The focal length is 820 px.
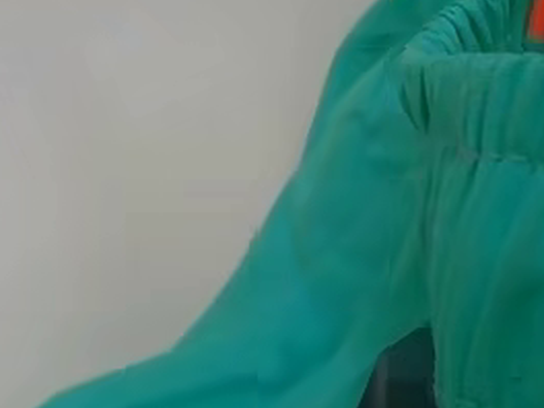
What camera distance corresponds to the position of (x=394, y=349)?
2.66 inches

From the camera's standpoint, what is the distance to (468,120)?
2.30 inches

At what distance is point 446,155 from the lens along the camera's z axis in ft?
0.20

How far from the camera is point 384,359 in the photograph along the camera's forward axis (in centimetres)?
6.7

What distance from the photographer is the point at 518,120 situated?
5.7 cm

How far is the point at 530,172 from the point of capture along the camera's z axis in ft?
0.19

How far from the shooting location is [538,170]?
0.188 feet

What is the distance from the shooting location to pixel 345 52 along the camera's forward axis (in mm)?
216

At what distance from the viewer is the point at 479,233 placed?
0.06 metres
